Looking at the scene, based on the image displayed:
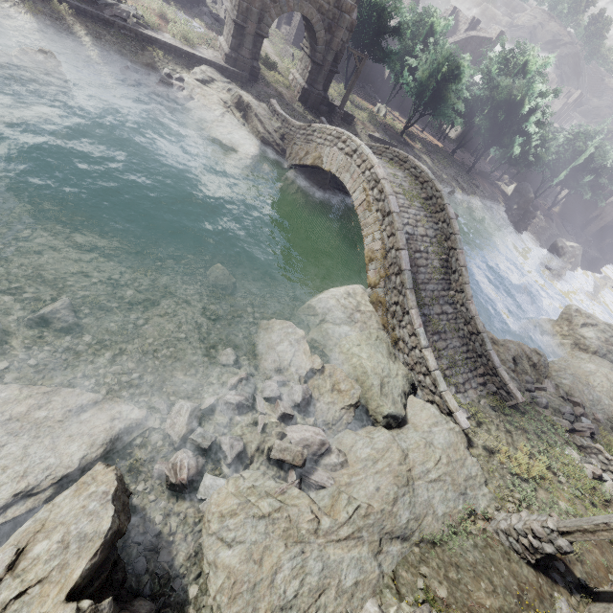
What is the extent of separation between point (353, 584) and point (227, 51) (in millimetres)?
26129

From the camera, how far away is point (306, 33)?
71.4 ft

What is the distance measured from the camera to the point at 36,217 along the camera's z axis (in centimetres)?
970

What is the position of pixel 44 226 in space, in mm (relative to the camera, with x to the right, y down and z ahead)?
(-8213, -2507, 9609)

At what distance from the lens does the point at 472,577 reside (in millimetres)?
6285

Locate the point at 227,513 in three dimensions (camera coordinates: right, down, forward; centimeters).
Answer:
(-146, 383, 566)

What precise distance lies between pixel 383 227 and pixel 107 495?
10.9 m

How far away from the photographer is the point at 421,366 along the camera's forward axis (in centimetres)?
1048

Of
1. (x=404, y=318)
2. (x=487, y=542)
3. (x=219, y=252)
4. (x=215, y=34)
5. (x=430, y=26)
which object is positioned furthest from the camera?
(x=430, y=26)

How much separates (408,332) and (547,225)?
2318 inches

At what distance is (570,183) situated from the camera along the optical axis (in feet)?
158

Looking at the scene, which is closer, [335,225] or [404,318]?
[404,318]

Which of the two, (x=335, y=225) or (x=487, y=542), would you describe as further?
(x=335, y=225)

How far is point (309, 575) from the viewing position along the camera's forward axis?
18.0 ft

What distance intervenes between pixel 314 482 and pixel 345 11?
26.4m

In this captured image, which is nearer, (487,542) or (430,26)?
(487,542)

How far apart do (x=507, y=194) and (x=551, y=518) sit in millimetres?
51644

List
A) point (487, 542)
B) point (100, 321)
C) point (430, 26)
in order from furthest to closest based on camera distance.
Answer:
point (430, 26)
point (100, 321)
point (487, 542)

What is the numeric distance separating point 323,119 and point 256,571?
23.3m

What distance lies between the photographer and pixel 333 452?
7.59 m

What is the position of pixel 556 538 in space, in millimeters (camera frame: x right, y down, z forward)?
(5174, 4816, 6355)

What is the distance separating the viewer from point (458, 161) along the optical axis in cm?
4066

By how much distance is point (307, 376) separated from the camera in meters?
9.04
